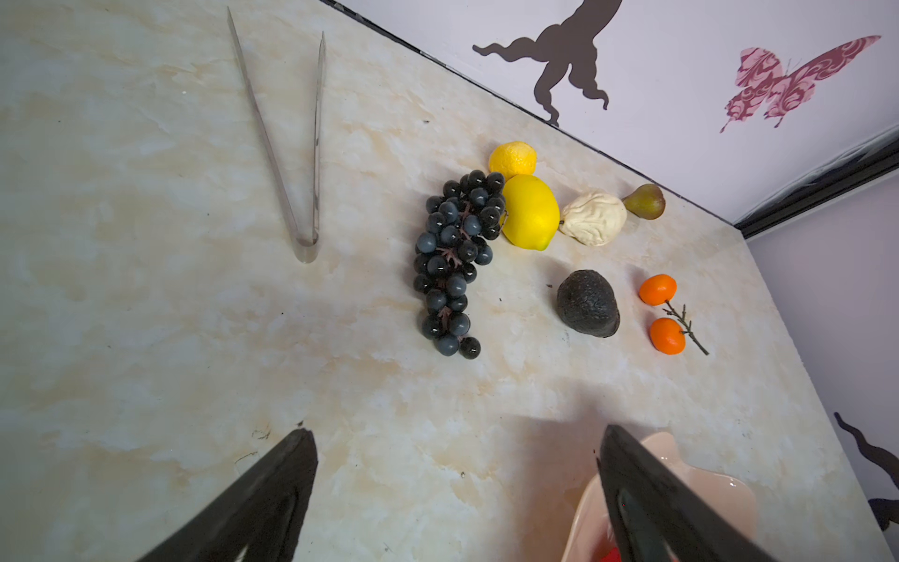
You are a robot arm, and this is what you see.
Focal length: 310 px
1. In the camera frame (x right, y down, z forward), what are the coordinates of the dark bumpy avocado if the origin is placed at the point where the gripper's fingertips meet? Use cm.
(12.8, -1.9, 21.3)
